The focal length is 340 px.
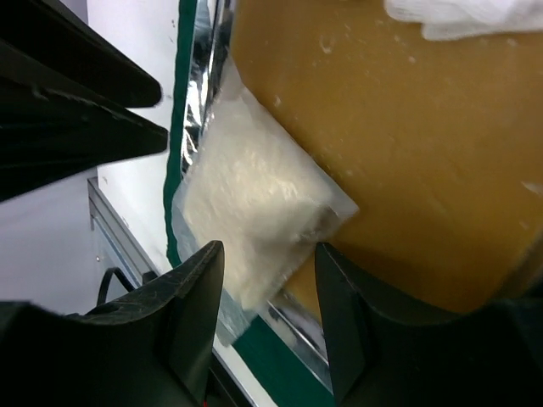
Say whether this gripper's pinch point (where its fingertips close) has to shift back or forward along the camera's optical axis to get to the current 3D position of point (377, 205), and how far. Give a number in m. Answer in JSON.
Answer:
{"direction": "back", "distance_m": 0.019}

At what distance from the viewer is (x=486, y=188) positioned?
0.101 m

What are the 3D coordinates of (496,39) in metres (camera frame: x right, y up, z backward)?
(0.063, 0.045, -0.091)

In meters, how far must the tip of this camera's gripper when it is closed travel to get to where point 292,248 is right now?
0.013

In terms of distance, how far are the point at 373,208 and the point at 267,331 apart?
0.367ft

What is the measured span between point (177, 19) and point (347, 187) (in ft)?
0.554

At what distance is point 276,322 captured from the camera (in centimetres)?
18.1

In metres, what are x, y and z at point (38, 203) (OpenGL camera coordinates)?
(-0.310, -0.001, -0.443)

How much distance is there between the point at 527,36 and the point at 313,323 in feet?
0.460

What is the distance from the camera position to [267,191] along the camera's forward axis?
0.150 m

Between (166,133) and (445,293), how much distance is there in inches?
4.98

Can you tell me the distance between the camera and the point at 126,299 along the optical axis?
83mm

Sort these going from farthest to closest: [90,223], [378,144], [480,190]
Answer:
[90,223], [378,144], [480,190]

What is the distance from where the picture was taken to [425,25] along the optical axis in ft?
0.330

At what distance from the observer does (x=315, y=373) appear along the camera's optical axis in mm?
164

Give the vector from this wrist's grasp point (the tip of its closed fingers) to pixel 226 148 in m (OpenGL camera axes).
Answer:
(-0.019, 0.045, -0.015)

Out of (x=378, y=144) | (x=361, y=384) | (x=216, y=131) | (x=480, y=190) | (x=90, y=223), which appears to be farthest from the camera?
(x=90, y=223)

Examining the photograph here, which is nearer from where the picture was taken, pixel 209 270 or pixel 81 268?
pixel 209 270

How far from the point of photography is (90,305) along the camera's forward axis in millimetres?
587

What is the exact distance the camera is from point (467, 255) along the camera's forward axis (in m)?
0.109

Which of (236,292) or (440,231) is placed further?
(236,292)

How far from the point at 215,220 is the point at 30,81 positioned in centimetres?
10.2

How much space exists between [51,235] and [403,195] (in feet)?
1.681

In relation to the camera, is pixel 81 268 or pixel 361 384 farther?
pixel 81 268

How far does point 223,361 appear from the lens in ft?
0.898

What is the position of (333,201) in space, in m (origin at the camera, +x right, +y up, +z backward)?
(0.025, 0.000, -0.134)

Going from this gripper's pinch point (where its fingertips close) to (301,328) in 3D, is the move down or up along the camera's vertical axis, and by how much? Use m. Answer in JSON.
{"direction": "down", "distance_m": 0.046}
